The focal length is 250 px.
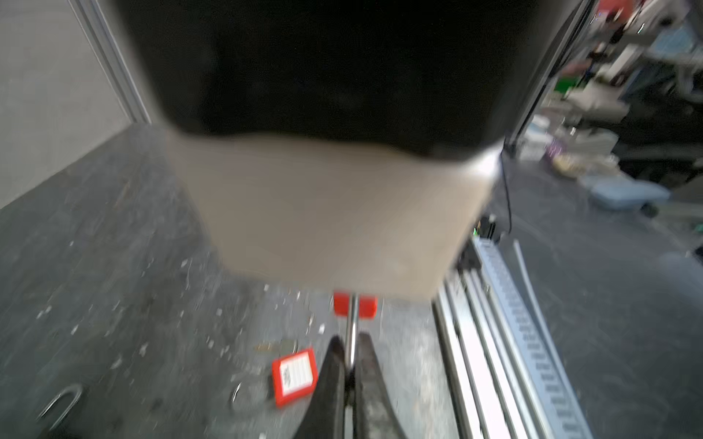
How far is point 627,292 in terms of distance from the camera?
1.271 ft

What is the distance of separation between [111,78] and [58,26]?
11.4cm

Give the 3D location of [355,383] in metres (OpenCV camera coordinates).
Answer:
(0.001, 0.049, 0.073)

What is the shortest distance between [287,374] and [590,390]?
349 mm

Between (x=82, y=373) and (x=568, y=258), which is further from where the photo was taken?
(x=568, y=258)

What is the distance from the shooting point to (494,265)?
1.330 ft

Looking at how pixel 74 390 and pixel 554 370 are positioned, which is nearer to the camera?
pixel 74 390

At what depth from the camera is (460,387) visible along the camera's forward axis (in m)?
0.28

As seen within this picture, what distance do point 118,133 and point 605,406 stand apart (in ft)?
3.20

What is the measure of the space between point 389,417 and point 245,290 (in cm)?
32.5

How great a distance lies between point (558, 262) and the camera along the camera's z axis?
41.9cm

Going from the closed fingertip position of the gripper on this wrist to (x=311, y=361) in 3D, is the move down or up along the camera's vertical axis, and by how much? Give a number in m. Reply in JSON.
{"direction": "down", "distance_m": 0.106}

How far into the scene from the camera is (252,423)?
245mm

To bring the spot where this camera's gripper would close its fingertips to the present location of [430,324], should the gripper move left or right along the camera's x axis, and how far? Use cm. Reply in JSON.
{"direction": "right", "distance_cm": 10.8}

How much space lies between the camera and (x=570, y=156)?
63.2 cm

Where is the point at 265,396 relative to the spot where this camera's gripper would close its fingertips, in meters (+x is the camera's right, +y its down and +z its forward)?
(-0.090, 0.135, 0.166)

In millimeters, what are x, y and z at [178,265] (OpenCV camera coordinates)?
(-252, 79, 359)

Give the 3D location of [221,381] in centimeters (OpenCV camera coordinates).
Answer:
(-14.0, 17.6, 26.6)

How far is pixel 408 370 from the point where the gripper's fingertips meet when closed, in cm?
24.3

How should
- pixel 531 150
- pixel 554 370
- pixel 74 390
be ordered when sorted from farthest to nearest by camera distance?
pixel 531 150
pixel 554 370
pixel 74 390

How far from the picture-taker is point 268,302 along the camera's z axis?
332mm

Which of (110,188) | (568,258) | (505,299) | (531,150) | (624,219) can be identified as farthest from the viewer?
(531,150)

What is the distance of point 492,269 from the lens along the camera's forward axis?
1.313 feet

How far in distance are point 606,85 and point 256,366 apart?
4.593 feet

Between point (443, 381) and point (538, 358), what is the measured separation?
0.13 meters

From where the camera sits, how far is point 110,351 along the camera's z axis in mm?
277

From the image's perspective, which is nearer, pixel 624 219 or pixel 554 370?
pixel 554 370
